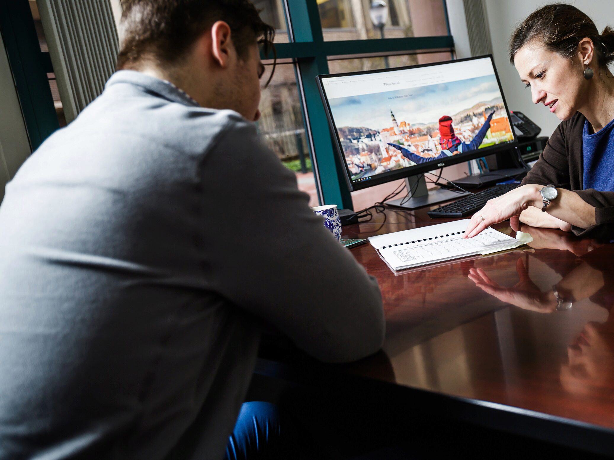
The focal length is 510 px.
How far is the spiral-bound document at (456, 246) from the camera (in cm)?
123.0
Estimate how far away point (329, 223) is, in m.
1.35
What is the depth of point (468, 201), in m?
1.63
